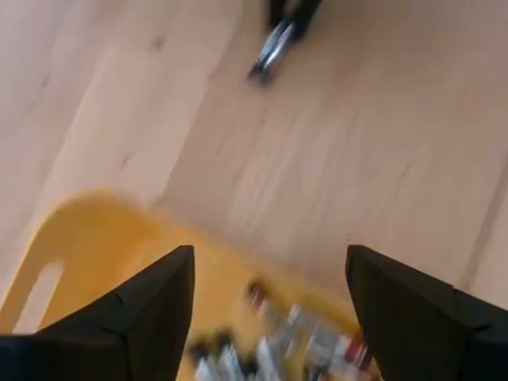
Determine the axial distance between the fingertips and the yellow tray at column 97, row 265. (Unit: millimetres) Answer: 94 millimetres
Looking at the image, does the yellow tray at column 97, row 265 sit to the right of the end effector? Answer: No
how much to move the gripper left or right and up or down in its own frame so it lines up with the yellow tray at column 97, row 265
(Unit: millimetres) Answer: Left by 99 millimetres, down by 55 millimetres
